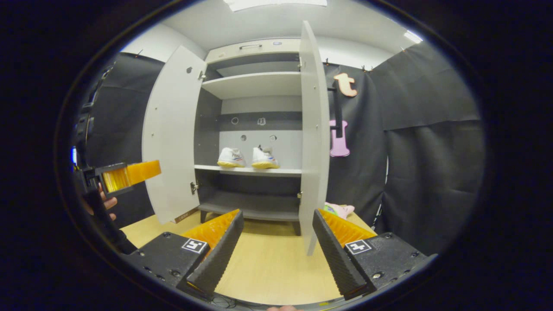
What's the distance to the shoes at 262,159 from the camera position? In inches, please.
18.3 inches
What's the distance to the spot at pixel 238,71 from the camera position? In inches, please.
25.7 inches
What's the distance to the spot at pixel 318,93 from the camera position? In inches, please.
8.7 inches
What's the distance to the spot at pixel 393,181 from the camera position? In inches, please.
30.7 inches
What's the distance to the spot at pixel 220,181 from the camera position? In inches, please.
31.0 inches
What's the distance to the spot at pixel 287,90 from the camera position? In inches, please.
25.7 inches
